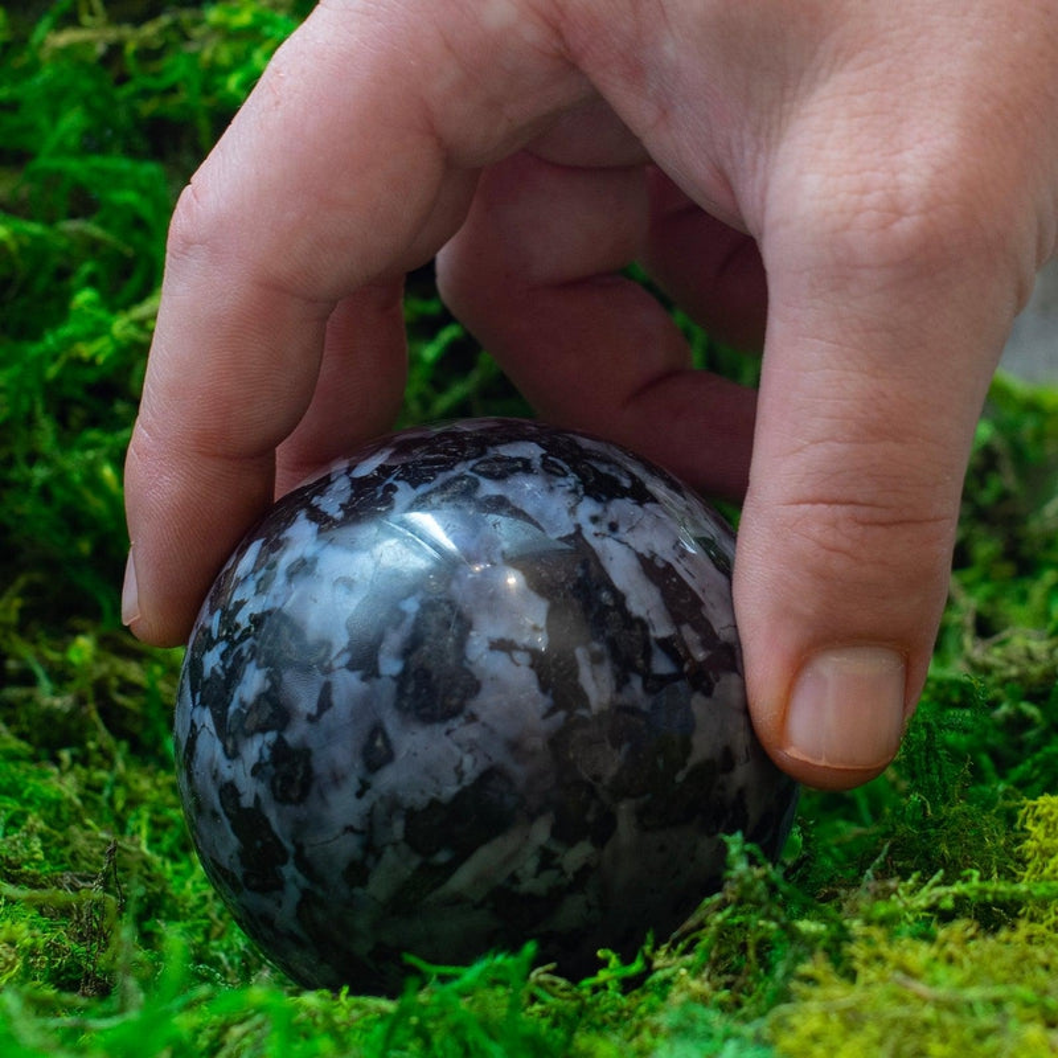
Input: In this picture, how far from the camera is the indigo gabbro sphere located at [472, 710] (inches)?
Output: 8.1 inches
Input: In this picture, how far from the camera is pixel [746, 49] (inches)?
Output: 8.4 inches
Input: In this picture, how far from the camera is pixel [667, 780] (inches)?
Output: 8.2 inches
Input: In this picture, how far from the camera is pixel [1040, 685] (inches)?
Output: 11.2 inches
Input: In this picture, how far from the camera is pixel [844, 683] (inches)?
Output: 8.4 inches
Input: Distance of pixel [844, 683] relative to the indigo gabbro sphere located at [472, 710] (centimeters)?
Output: 4.2 centimeters
